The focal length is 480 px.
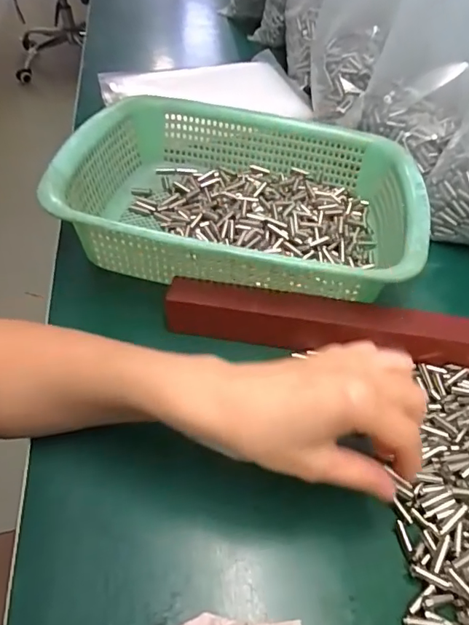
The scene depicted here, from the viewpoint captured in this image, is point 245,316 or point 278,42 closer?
point 245,316

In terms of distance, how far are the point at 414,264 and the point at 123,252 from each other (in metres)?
0.217

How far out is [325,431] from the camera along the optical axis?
241mm

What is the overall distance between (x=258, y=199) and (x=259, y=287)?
0.370ft

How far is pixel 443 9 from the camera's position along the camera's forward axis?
425 mm

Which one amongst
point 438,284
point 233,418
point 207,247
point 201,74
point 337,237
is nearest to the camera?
point 233,418

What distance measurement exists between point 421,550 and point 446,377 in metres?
0.129

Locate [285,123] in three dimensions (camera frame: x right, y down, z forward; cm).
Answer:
(5.5, -19.7, 48.2)

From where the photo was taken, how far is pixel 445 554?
10.68 inches

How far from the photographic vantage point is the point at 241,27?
85.6cm

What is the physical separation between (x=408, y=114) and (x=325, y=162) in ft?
0.334

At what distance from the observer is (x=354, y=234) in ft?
1.455

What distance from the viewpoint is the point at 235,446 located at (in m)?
0.247

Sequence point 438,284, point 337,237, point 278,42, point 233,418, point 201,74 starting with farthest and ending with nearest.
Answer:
1. point 278,42
2. point 201,74
3. point 438,284
4. point 337,237
5. point 233,418

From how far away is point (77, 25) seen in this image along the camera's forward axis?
2.218 metres

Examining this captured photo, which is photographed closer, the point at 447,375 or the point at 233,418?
the point at 233,418

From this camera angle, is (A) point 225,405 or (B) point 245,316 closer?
(A) point 225,405

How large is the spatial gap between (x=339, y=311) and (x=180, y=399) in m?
0.159

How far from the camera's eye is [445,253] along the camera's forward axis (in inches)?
18.64

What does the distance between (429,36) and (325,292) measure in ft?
0.978

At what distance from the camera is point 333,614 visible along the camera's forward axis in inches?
10.46

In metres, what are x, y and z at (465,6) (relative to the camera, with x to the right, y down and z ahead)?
(0.218, -0.289, 0.420)

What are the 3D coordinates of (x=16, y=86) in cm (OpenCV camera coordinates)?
(-95.0, -101.6, 216.9)
